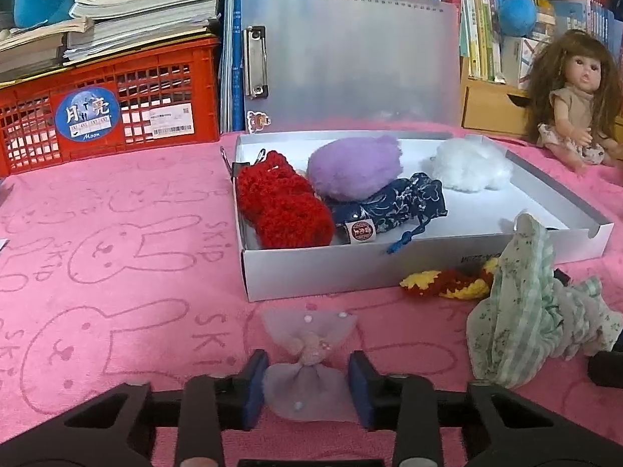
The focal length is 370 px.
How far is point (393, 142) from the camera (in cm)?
26.1
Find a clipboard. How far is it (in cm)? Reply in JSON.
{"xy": [353, 57], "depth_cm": 45.6}
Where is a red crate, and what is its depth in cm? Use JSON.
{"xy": [102, 113], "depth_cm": 42.8}
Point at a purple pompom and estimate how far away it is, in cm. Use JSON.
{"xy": [353, 166], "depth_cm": 24.5}
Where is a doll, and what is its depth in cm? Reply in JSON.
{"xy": [578, 98], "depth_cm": 44.5}
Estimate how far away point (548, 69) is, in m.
0.45
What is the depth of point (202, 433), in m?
0.07
